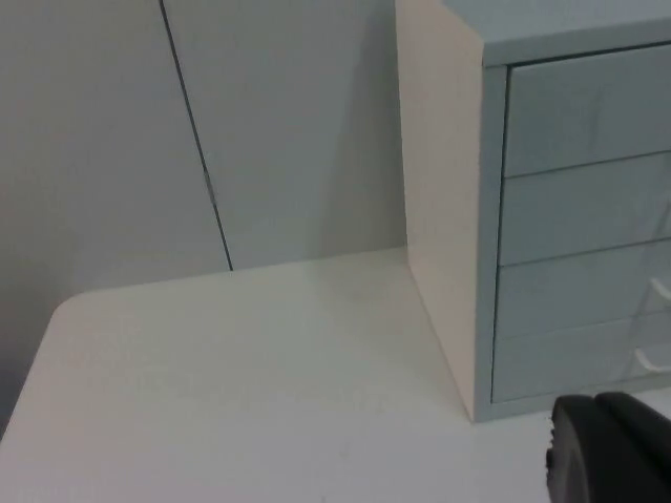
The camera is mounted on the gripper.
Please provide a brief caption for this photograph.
Grey drawer unit on a white table
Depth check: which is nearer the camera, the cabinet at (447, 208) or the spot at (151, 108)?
the cabinet at (447, 208)
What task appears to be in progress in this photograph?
A gripper appears to be positioned near a set of drawers, possibly in order to open or close one.
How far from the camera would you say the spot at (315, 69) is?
The camera is 68.0 centimeters from the spot at (315, 69).
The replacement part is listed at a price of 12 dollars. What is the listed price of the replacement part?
12 dollars
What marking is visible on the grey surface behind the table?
A thin, dark, slanted line
